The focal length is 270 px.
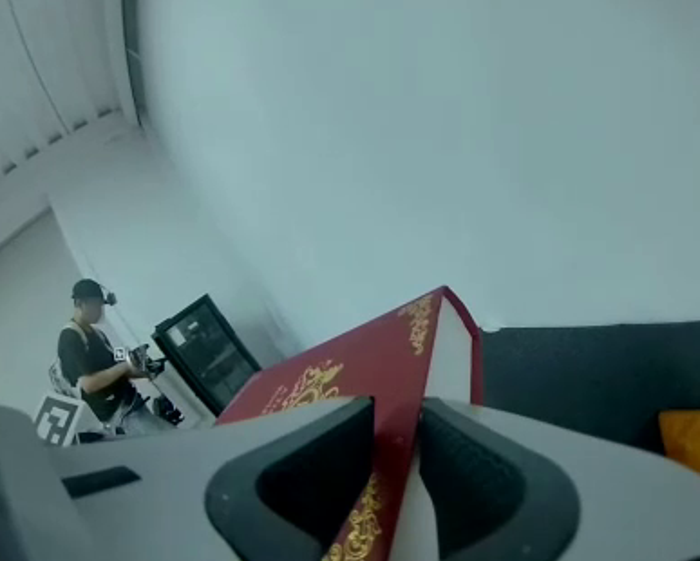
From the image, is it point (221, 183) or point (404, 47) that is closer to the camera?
point (404, 47)

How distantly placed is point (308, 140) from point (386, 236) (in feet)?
0.93

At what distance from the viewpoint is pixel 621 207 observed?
211 mm

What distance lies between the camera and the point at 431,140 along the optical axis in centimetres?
36.3

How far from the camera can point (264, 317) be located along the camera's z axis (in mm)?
2272

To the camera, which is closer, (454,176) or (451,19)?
(451,19)

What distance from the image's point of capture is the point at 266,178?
847 millimetres

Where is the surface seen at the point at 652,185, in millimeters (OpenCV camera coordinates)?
(312, -100, 172)

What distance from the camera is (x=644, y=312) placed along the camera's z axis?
236 millimetres

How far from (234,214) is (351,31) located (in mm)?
1153

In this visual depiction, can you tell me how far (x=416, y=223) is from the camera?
18.95 inches

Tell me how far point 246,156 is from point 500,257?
0.85 meters

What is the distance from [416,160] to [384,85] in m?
0.13

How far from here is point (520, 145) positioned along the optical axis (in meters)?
0.27

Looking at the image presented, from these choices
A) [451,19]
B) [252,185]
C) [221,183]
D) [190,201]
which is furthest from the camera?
[190,201]

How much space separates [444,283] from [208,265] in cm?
210.5

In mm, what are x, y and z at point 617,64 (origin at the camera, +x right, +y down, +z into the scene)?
(247, -211, 139)

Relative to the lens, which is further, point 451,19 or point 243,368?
point 243,368

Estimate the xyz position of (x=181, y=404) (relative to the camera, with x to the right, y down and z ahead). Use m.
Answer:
(-1.444, 1.036, 2.112)

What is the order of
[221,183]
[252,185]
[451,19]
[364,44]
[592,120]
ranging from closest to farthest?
[592,120] < [451,19] < [364,44] < [252,185] < [221,183]

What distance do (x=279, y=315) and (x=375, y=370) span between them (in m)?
1.86

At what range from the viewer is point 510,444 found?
5.9cm

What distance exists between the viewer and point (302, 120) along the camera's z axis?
22.05 inches
